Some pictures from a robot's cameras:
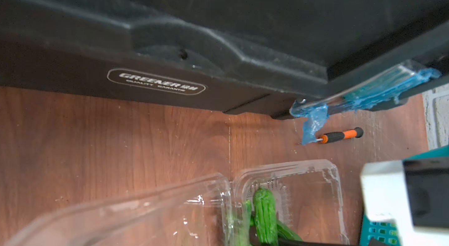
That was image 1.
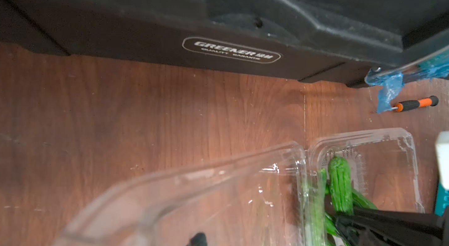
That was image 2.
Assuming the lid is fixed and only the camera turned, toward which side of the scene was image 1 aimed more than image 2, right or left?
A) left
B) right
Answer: B
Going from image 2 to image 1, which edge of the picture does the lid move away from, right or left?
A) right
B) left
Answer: A
